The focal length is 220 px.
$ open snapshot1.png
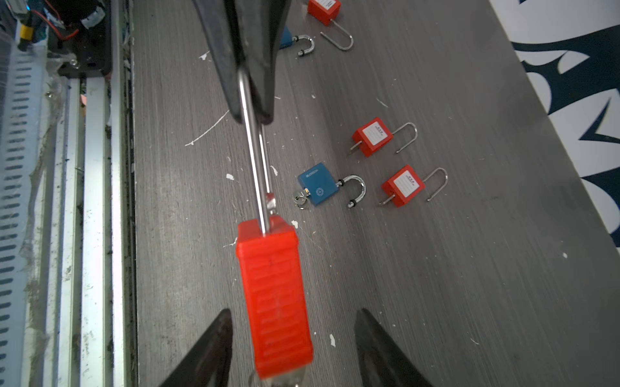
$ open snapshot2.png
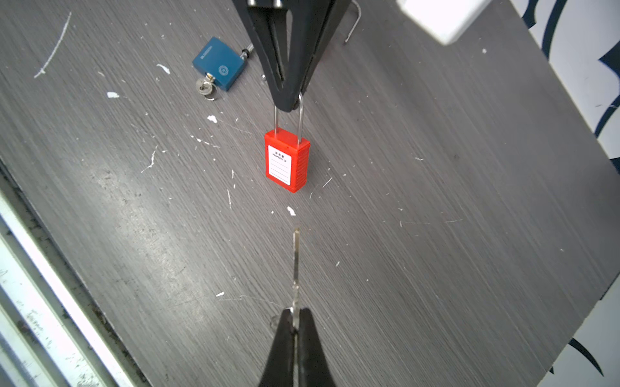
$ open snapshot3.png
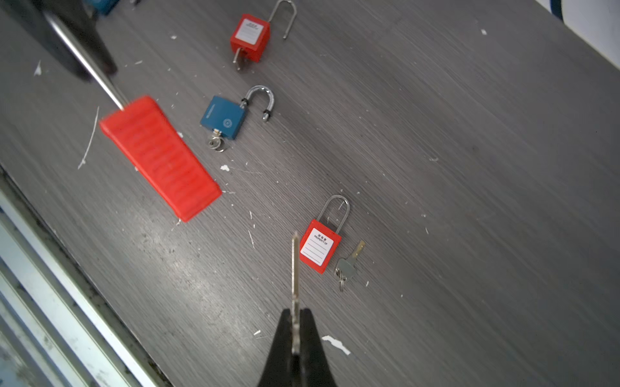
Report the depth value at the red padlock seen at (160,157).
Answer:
Approximately 86 millimetres.
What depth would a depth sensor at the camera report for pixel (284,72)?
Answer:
Approximately 301 millimetres.
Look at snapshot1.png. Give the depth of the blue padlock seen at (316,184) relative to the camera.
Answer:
Approximately 292 millimetres.
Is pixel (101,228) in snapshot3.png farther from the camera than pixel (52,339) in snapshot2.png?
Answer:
Yes.
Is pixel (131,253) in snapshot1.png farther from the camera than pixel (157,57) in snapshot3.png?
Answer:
No.
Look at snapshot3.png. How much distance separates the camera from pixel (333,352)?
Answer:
Approximately 245 millimetres.
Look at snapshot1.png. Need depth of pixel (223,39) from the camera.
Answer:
Approximately 72 millimetres.
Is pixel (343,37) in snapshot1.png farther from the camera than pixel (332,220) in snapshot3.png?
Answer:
Yes.
